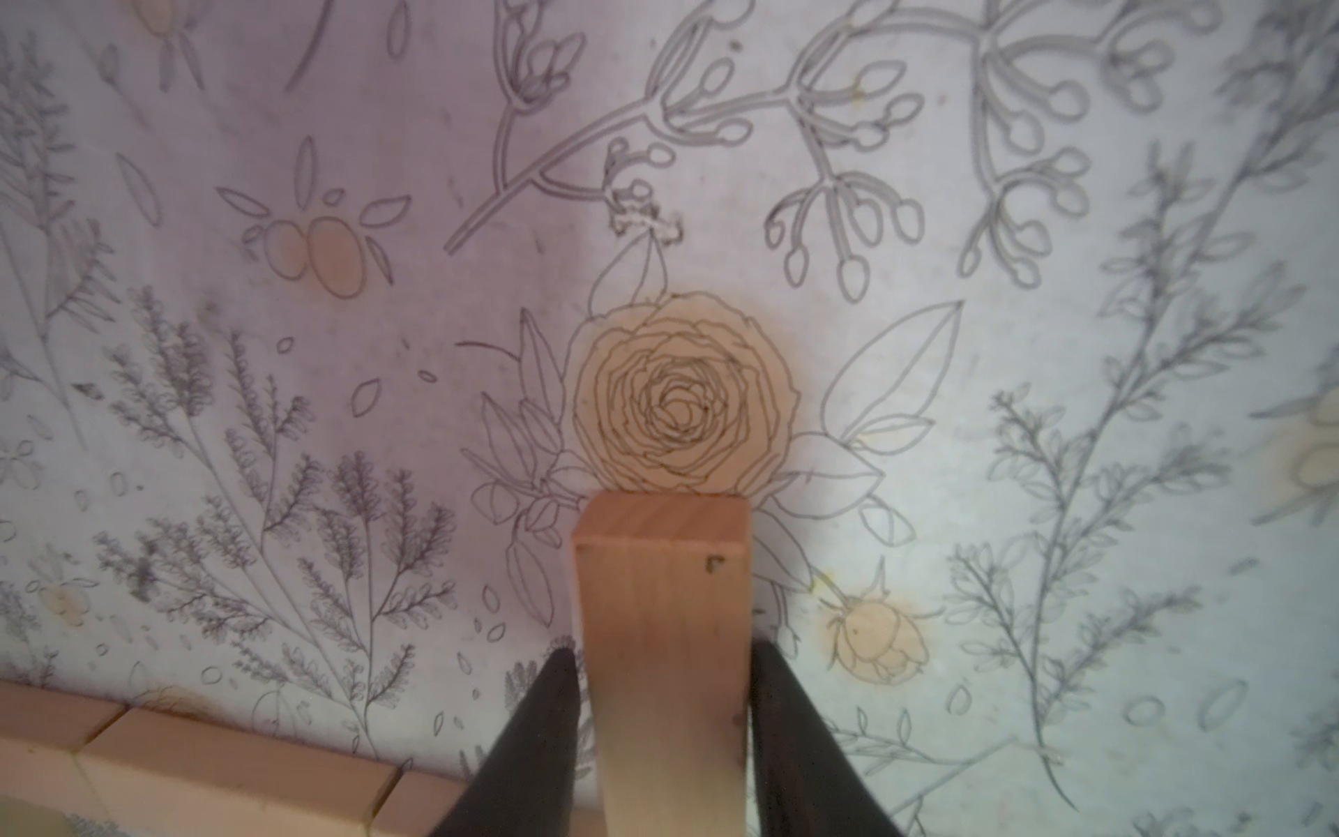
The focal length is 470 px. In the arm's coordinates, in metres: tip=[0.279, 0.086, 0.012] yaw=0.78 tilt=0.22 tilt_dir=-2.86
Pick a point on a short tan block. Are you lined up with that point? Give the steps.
Short tan block: at (662, 615)
Spot straight below the gripper: (664, 678)
Error right in the picture ≈ 0.001 m
Error up in the picture ≈ 0.023 m
Picture right, in the arm's axes = (cos(yaw), sin(yaw)) = (cos(0.78), sin(0.78)) = (0.711, 0.703)
Picture up, in the arm's axes = (-sin(yaw), cos(yaw)) = (-0.703, 0.711)
Move = error right × picture right + error up × picture up = 0.001 × (0.711, 0.703) + 0.023 × (-0.703, 0.711) = (-0.015, 0.017) m
Target = tip + move = (0.279, 0.086) + (-0.015, 0.017) = (0.264, 0.103) m
Length of the move = √((-0.015)² + 0.017²) = 0.023 m
Lined up (within 0.02 m)? 0.023 ≥ 0.02, so no
